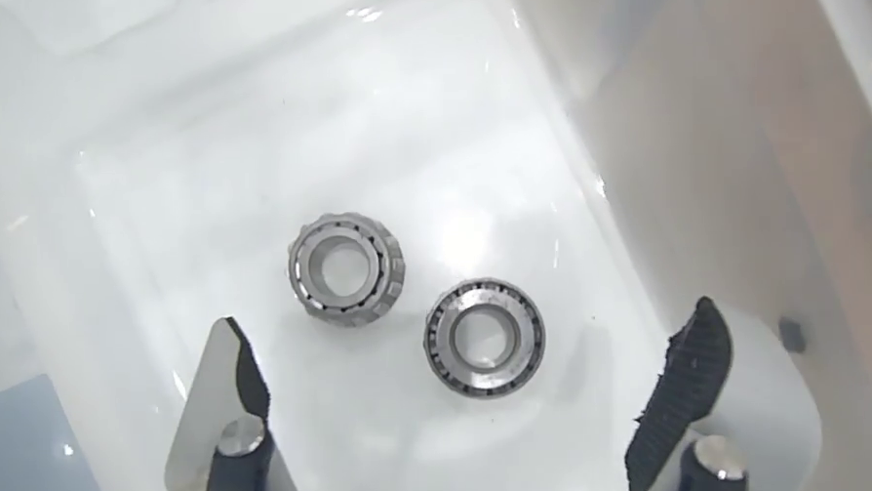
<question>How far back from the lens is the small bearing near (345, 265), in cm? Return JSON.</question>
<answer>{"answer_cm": 16}</answer>
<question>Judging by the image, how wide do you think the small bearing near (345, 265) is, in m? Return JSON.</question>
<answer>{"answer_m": 0.04}</answer>
